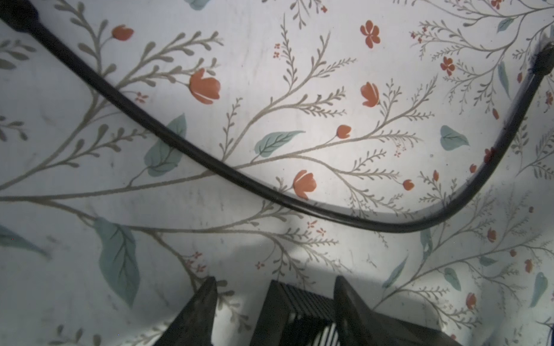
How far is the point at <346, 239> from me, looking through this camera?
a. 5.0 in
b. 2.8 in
a.
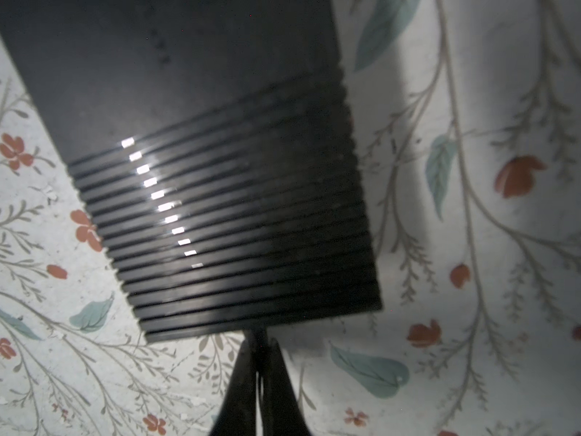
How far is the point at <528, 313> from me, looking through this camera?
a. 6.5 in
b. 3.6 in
b.
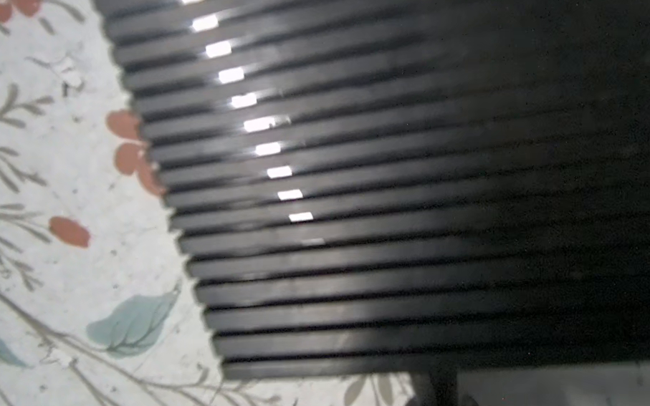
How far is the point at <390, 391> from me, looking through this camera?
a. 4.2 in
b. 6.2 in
a.
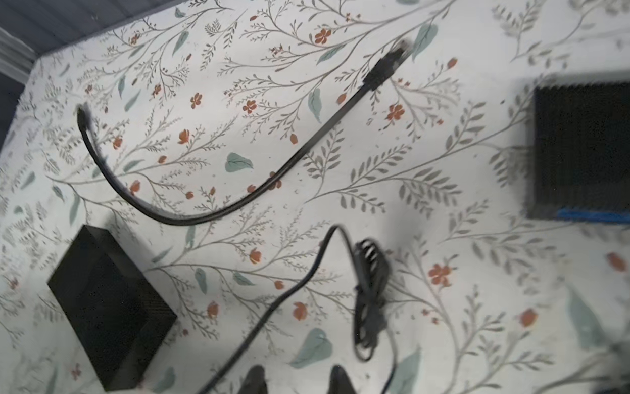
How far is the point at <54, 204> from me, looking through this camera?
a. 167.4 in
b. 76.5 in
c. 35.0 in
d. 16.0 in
d.
